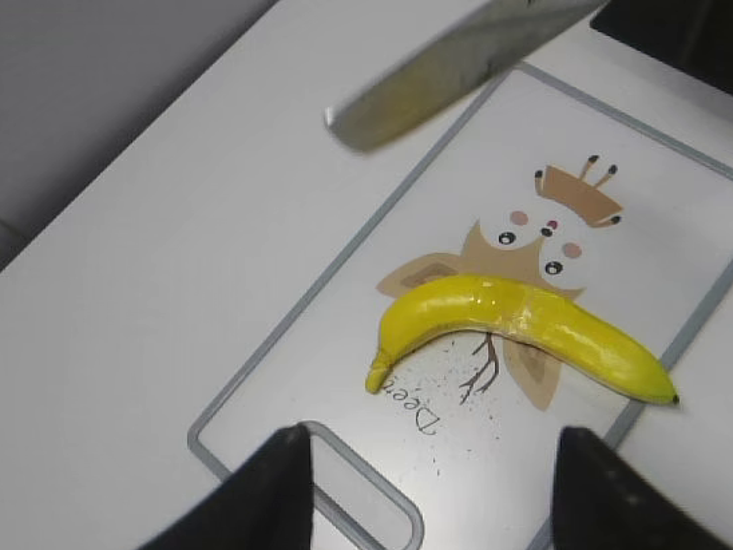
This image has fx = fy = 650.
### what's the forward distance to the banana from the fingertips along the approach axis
26.8 cm.

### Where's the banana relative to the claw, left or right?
Right.

